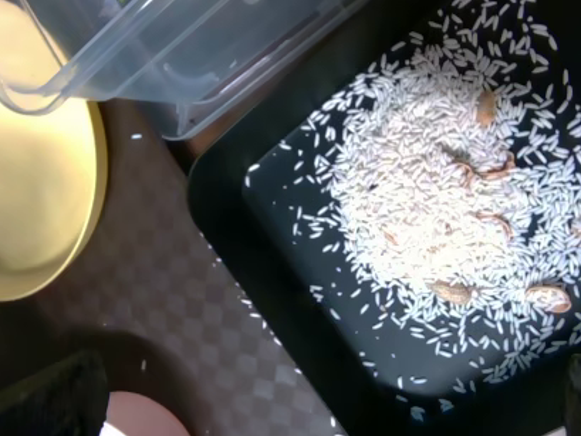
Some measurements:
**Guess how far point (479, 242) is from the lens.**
Around 8.4 inches

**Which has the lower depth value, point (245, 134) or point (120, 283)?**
Point (245, 134)

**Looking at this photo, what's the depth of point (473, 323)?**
Around 8.7 inches

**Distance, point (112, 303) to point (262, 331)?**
Around 4.0 inches

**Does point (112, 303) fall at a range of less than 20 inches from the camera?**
Yes

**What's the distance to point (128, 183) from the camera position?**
Around 11.1 inches

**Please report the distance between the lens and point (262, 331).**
Around 10.4 inches

